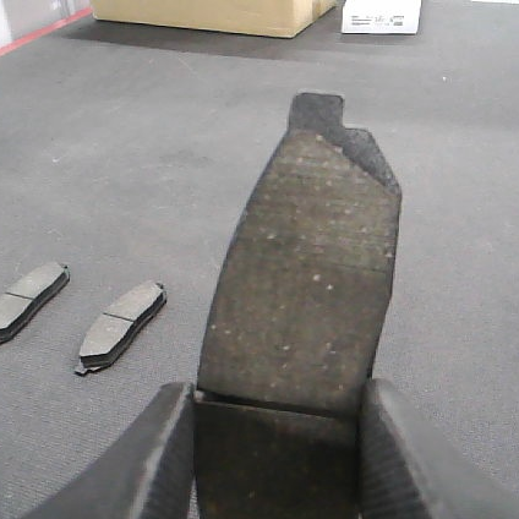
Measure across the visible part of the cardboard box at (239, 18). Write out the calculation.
Real span ~ 46.0 cm
Endpoints: (98, 18), (316, 18)
Span in the image = 316 - 98 = 218 px
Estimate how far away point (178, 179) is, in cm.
72.6
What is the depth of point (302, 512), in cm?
12.3
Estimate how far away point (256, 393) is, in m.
0.12
